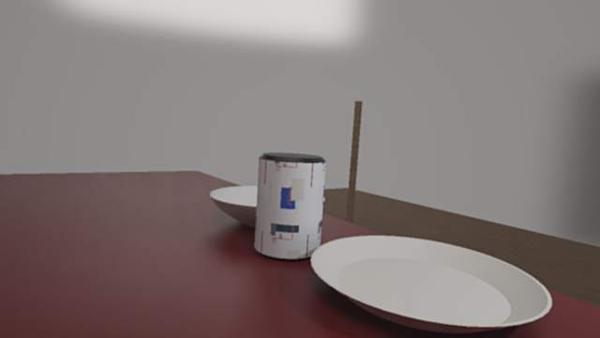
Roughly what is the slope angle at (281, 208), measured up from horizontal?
approximately 90°
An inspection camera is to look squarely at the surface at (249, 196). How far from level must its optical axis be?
approximately 47°
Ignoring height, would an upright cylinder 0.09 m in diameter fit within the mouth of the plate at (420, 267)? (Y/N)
Y
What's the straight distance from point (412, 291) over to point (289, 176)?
approximately 0.16 m
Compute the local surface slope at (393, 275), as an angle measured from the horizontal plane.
approximately 0°
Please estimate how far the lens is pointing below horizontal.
approximately 6°
